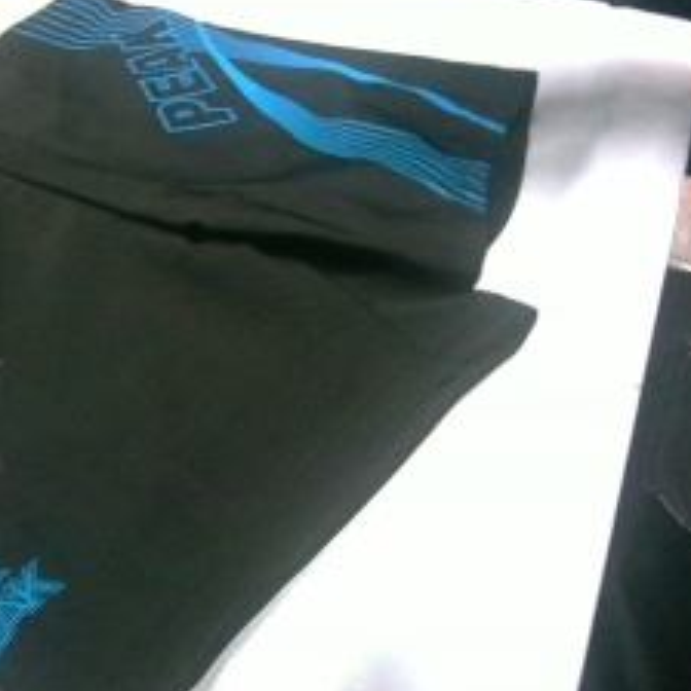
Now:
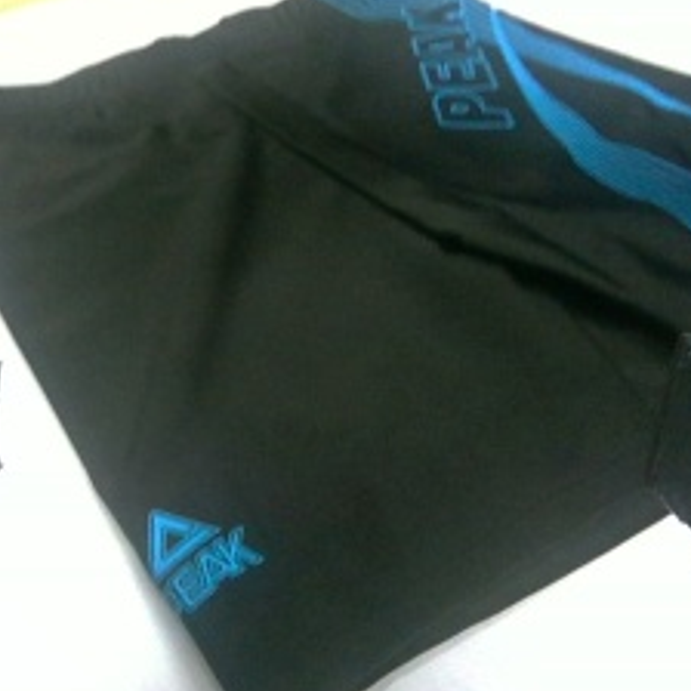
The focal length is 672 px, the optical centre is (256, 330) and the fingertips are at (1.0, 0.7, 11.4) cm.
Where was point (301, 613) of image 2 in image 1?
[114, 625]
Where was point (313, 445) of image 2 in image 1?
[96, 456]
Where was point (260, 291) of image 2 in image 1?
[15, 323]
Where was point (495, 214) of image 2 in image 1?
[232, 198]
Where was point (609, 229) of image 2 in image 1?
[334, 189]
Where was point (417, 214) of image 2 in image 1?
[160, 214]
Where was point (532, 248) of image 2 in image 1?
[271, 220]
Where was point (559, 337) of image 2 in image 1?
[312, 292]
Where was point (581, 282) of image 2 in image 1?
[320, 239]
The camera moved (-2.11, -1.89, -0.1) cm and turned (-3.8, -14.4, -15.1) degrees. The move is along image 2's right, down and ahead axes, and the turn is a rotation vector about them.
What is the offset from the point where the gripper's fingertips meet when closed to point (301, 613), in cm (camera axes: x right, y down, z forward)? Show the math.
Same point in image 1: (114, 625)
Lens distortion: small
Corrected for the turn = (114, 625) rotated by (3.8, 14.4, 15.1) degrees = (223, 542)
Shift in x = 223 − 301 = -78 px
Pixels from centre = 223 − 256 = -33 px
Depth = (focal length × move right − pixels from centre × move ahead) / shift = (672 × (-2.11) − (-33) × (-0.1)) / (-78) = (-1417.92 − 3.3) / (-78) = -1421.22 / (-78) = 18.2 cm
Right of the camera = (x − centre x) × depth / focal length = (301 − 256) × 18.2 / 672 = 1.2 cm
Down from the camera = (y − centre y) × depth / focal length = (613 − 330) × 18.2 / 672 = 7.7 cm
From the fingertips = (right, down, depth) − fingertips = (1.2, 7.7, 18.2) − (1.0, 0.7, 11.4) = (0.2, 7.0, 6.8) cm
Between the fingers? no
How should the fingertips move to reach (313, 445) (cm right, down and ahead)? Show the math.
Same point in image 1: (96, 456)
Lens distortion: small
Corrected for the turn = (96, 456) rotated by (3.8, 14.4, 15.1) degrees = (246, 385)
Shift in x = 246 − 313 = -67 px
Pixels from centre = 246 − 256 = -10 px
Depth = (focal length × move right − pixels from centre × move ahead) / shift = (672 × (-2.11) − (-10) × (-0.1)) / (-67) = (-1417.92 − 1) / (-67) = -1418.92 / (-67) = 21.2 cm
Right of the camera = (x − centre x) × depth / focal length = (313 − 256) × 21.2 / 672 = 1.8 cm
Down from the camera = (y − centre y) × depth / focal length = (445 − 330) × 21.2 / 672 = 3.6 cm
From the fingertips = (right, down, depth) − fingertips = (1.8, 3.6, 21.2) − (1.0, 0.7, 11.4) = (0.8, 2.9, 9.8) cm
Between the fingers? no
